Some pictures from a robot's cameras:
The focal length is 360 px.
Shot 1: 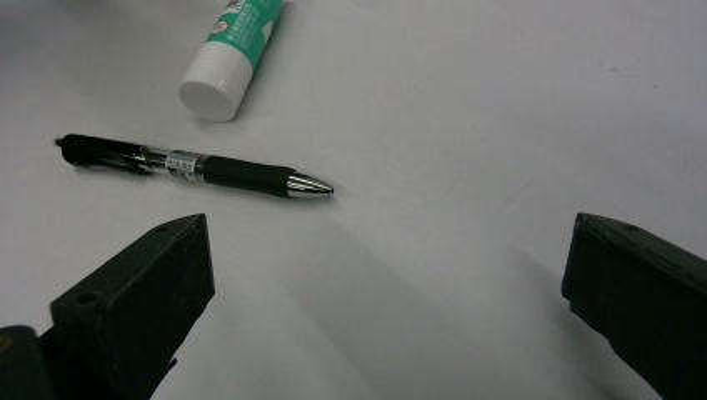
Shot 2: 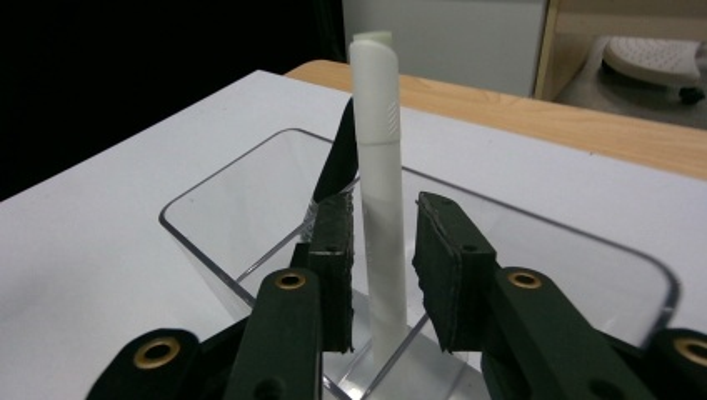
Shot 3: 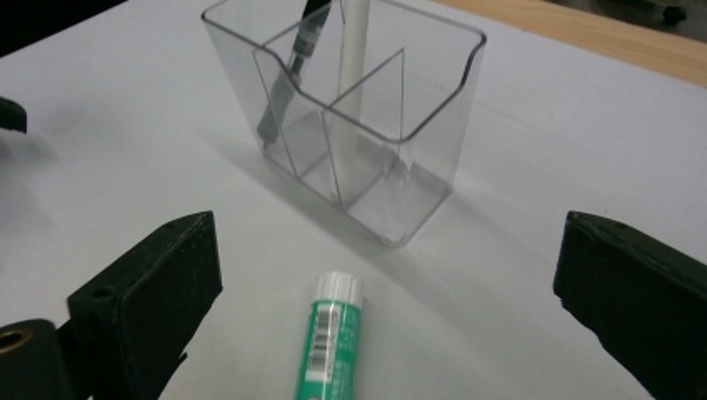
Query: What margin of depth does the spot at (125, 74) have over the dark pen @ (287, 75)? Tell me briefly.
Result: My estimate is 18.3 cm.
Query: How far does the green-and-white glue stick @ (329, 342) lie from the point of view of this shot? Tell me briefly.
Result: The green-and-white glue stick @ (329, 342) sits about 15.7 cm away.
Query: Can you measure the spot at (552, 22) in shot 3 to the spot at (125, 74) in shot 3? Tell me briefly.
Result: Approximately 41.9 cm.
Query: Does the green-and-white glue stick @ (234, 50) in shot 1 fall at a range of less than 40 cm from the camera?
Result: Yes
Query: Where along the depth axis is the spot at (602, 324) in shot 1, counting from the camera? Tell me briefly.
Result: It's 7.7 cm away.
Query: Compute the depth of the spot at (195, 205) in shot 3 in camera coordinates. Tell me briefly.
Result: 24.0 cm, roughly.
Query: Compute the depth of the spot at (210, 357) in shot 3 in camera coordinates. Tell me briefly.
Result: Estimated at 18.2 cm.
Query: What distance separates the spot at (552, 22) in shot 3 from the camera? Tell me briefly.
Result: 35.8 cm from the camera.
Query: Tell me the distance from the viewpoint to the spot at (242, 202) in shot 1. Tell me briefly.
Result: Depth: 14.5 cm.
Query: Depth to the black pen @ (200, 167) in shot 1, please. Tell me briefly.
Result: 14.6 cm, roughly.
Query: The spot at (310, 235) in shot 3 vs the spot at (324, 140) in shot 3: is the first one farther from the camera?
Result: Yes
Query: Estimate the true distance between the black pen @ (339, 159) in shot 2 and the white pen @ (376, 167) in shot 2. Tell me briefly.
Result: Around 2.7 cm.
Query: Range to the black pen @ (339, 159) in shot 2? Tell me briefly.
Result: It's 11.7 cm away.
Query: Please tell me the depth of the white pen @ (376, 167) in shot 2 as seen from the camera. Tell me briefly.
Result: Maybe 9.3 cm.
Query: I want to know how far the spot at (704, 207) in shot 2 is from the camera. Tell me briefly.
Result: The spot at (704, 207) in shot 2 sits about 20.6 cm away.
